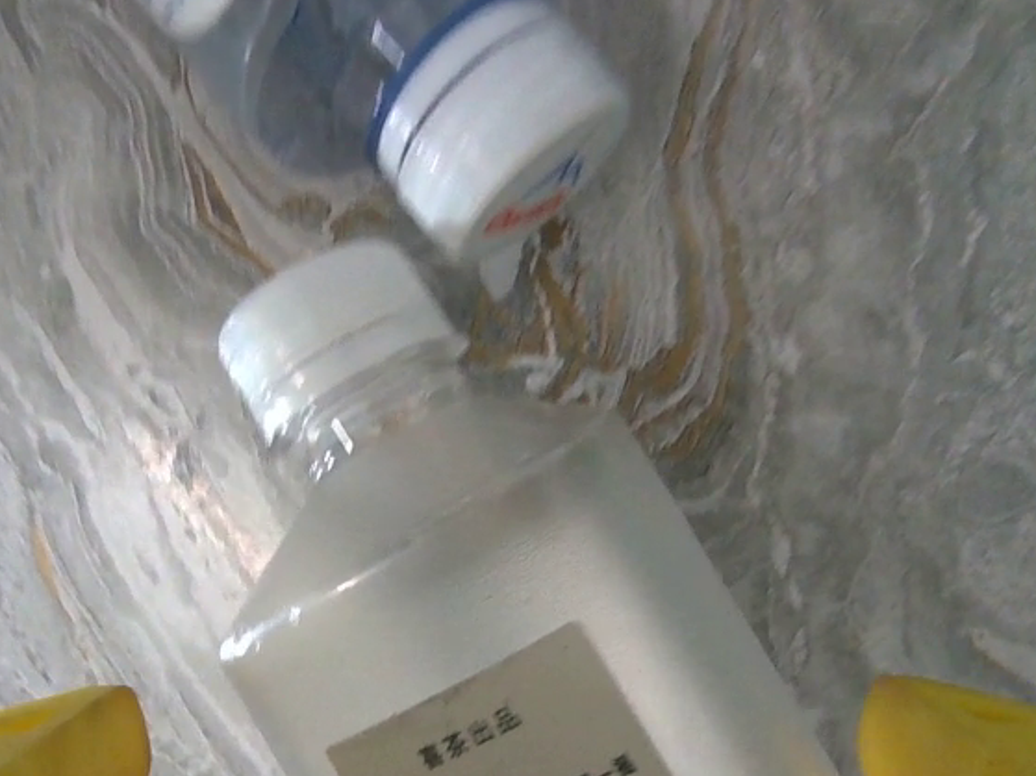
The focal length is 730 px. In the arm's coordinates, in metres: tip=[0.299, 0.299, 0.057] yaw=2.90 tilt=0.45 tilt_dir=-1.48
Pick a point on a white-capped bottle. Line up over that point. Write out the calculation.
White-capped bottle: at (499, 669)
Where the gripper would land: (535, 633)
Gap right in the picture: about 0.002 m
Gap up in the picture: about 0.013 m, after correcting for the viewing angle (in raw pixels, the point is below the landing spot)
Picture right, in the arm's axes = (cos(yaw), sin(yaw)) = (cos(2.90), sin(2.90)) = (-0.971, 0.239)
Picture up, in the arm's axes = (-sin(yaw), cos(yaw)) = (-0.239, -0.971)
Move = gap right * picture right + gap up * picture up = 0.002 * (-0.971, 0.239) + 0.013 * (-0.239, -0.971) = (-0.005, -0.012) m
Target = tip + move = (0.299, 0.299) + (-0.005, -0.012) = (0.294, 0.287) m
Length of the move = sqrt((-0.005)^2 + (-0.012)^2) = 0.013 m
Lined up to begin with (within 0.02 m)? 0.013 < 0.02, so yes
